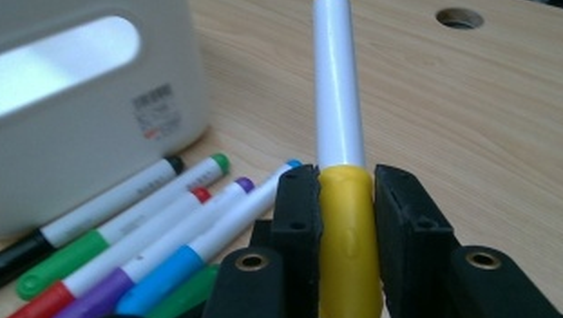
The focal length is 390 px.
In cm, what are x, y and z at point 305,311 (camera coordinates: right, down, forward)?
(0.5, 3.0, 7.7)

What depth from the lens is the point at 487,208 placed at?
0.779ft

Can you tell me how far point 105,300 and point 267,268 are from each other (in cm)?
16.8

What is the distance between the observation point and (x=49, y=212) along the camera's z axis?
0.235 metres

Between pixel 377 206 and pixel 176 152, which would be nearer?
pixel 377 206

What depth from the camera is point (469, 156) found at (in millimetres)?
269

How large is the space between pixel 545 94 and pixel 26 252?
1.261ft

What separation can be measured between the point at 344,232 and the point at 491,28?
0.387 m

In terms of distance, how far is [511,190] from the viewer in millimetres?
245

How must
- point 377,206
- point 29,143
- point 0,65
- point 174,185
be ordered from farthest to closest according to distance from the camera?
point 0,65
point 174,185
point 29,143
point 377,206

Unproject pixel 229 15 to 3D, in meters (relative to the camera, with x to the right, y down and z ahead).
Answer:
(-0.056, -0.155, 0.434)

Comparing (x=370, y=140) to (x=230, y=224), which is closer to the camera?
(x=230, y=224)

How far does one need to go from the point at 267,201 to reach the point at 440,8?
1.051 ft

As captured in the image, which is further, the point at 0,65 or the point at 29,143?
the point at 0,65

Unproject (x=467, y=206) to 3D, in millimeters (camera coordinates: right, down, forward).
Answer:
(118, 30, 239)

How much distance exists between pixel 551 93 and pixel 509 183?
119mm

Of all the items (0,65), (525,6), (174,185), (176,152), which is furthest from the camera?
(525,6)

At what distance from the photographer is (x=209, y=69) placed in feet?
1.192

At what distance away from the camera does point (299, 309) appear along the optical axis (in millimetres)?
77

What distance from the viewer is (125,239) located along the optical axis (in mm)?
225

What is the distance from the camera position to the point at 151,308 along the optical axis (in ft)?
0.648

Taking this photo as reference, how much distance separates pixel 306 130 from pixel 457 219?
0.407 ft

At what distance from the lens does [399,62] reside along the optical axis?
13.91 inches
